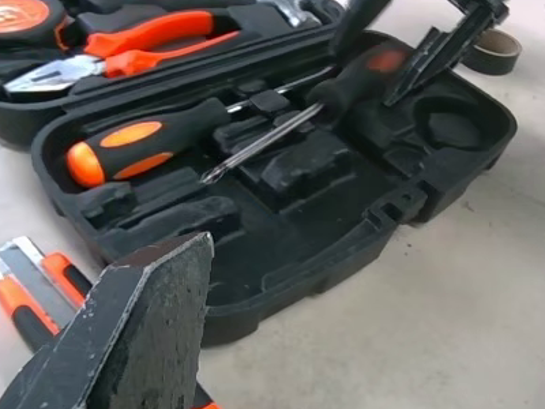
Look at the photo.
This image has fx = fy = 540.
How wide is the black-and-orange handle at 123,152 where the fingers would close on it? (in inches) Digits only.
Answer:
0.9
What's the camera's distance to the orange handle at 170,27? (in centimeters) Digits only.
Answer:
32.2
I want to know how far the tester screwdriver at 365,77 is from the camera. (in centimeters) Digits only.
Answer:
31.9
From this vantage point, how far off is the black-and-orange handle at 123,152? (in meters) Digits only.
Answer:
0.240
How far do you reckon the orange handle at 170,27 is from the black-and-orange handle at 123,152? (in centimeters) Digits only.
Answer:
11.9
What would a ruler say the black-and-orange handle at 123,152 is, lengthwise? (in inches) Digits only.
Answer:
3.3
